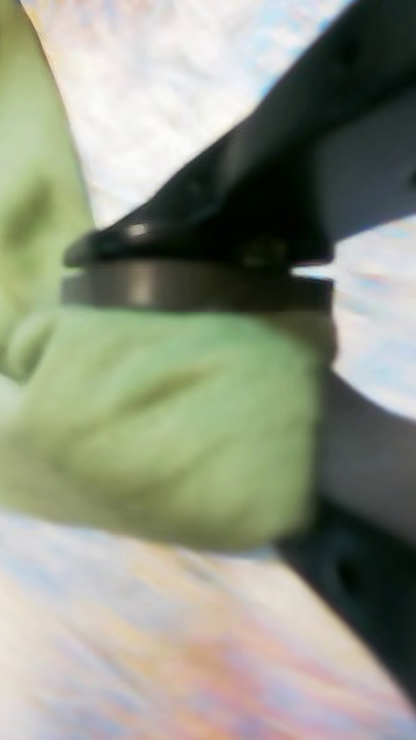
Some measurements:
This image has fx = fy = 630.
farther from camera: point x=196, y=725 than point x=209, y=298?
yes
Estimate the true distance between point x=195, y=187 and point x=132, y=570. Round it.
34 centimeters
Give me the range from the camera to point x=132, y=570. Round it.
40 centimeters
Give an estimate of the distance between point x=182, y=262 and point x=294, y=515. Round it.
4 centimeters
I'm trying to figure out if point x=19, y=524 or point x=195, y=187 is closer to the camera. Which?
point x=195, y=187
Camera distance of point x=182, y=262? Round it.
10 centimeters
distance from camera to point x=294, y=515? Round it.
8 centimeters
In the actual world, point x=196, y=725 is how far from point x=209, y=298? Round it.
35 centimeters
